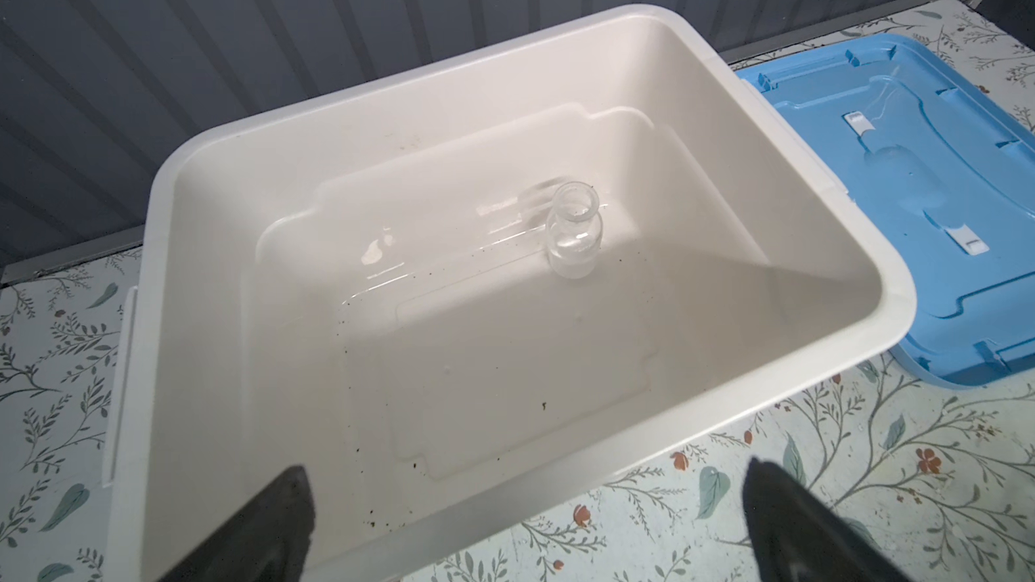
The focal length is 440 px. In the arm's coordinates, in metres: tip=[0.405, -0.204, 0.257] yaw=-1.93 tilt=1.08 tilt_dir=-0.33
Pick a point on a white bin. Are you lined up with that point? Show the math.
White bin: at (648, 33)
Spot straight below the gripper: (539, 520)
Offset right in the picture ≈ 0.079 m
Offset up in the picture ≈ 0.258 m
Picture right, in the arm's axes = (cos(yaw), sin(yaw)) = (cos(-1.93), sin(-1.93)) = (-0.352, -0.936)
Picture up, in the arm's axes = (-sin(yaw), cos(yaw)) = (0.936, -0.352)
Move = offset right × picture right + offset up × picture up = 0.079 × (-0.352, -0.936) + 0.258 × (0.936, -0.352) = (0.214, -0.165) m
Target = tip + move = (0.405, -0.204) + (0.214, -0.165) = (0.619, -0.369) m
Length of the move = √(0.214² + (-0.165)²) = 0.270 m
Lined up (within 0.02 m)? 0.270 ≥ 0.02, so no
